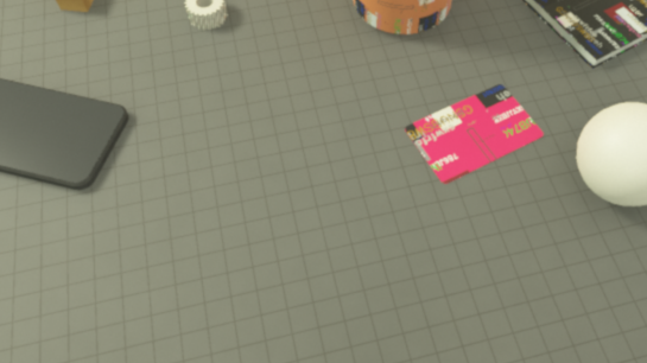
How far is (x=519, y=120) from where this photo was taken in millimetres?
458

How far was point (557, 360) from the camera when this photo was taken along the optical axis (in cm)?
37.3

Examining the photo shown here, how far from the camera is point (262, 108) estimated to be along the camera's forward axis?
0.474m

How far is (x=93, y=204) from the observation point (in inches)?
17.34

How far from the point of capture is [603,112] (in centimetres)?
39.7

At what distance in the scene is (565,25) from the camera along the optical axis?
0.489 metres

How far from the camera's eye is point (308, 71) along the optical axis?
19.30 inches

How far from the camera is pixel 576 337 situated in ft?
1.243

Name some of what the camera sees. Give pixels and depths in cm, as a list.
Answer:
- card (473, 133): 45.4 cm
- gear (205, 8): 50.5 cm
